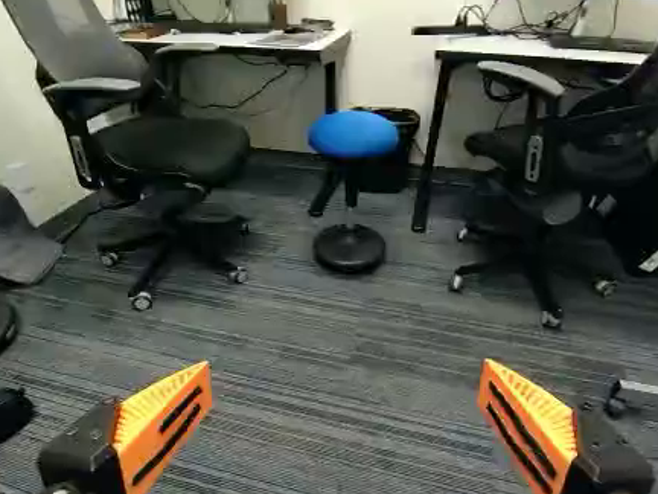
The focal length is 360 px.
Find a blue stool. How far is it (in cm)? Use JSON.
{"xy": [346, 136], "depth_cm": 119.0}
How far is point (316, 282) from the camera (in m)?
1.518
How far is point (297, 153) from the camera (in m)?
2.371
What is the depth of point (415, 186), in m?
2.168
